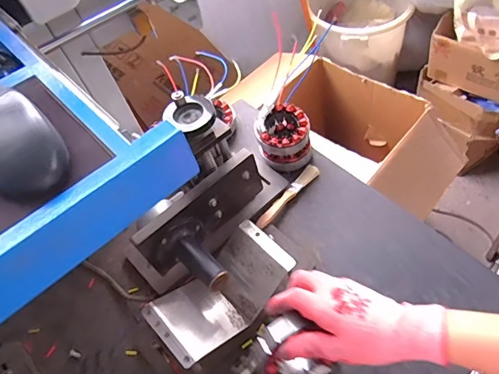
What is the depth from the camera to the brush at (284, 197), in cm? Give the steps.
Opposite edges: (316, 167), (257, 227)
Actual size parallel to the image plane ≈ 13.7 cm
Size in pixels = √((316 - 257)² + (227 - 167)²) = 84 px
Focal length ≈ 420 px
Depth = focal length · actual size / size in pixels = 420 · 13.7 / 84 = 68.5 cm
